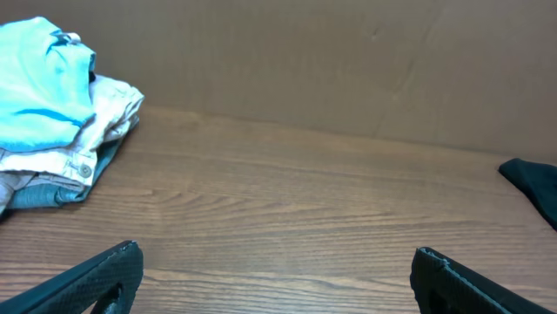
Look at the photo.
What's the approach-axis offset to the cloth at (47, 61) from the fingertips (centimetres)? approximately 27.0 centimetres
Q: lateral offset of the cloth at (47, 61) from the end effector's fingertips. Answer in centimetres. left 27.0 centimetres
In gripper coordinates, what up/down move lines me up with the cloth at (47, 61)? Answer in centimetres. up 2.9 centimetres
